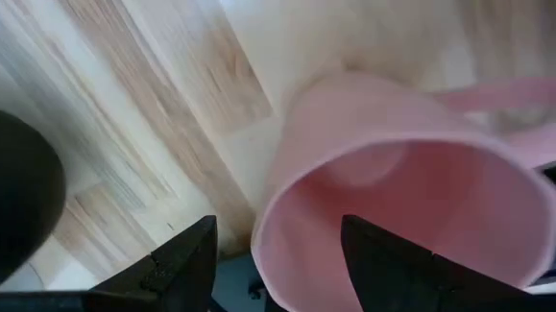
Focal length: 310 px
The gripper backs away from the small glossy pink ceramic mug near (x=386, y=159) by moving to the left.
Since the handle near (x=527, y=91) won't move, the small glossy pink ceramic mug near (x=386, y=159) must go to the right in the image to meet it.
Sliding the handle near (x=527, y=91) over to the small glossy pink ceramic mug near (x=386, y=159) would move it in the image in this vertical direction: down.
